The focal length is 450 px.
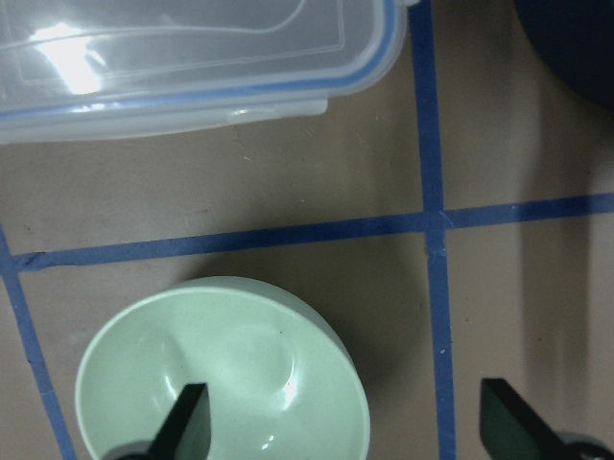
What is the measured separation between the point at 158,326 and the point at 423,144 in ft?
0.550

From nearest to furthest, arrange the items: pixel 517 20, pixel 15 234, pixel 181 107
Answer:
pixel 181 107
pixel 517 20
pixel 15 234

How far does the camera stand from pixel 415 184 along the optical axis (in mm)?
219

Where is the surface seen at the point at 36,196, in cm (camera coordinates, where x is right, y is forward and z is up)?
(-14.5, 23.8, 1.8)

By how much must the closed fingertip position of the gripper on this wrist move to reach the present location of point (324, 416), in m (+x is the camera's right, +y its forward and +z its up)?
(-0.004, 0.072, -0.039)

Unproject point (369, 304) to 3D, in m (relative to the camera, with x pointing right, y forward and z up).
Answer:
(0.032, 0.238, -0.040)

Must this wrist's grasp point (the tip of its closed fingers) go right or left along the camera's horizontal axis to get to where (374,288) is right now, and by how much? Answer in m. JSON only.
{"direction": "right", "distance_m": 0.023}

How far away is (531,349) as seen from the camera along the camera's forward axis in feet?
0.778

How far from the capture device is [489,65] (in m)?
0.202

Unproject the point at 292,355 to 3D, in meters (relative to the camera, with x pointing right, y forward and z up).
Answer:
(-0.009, 0.245, -0.069)

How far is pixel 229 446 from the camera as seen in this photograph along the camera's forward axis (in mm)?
253

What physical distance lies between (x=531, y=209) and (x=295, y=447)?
0.176 meters

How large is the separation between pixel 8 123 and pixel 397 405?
229mm

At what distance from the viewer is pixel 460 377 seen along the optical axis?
24.5 cm

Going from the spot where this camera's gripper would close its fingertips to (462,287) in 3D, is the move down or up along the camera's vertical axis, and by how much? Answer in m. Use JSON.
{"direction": "up", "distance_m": 0.028}

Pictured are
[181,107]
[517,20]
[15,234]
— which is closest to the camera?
[181,107]

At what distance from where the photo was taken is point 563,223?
0.218 metres

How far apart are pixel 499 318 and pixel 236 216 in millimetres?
148

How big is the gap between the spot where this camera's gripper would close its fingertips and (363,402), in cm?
3.4

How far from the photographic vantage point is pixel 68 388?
270mm

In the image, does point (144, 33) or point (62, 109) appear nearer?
point (62, 109)

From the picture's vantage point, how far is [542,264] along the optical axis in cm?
22.4

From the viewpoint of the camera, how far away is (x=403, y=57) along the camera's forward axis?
0.669 feet

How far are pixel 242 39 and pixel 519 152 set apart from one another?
0.459 feet

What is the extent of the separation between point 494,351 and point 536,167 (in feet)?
0.326

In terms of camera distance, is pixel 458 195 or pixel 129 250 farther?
pixel 129 250

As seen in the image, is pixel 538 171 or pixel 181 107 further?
pixel 538 171
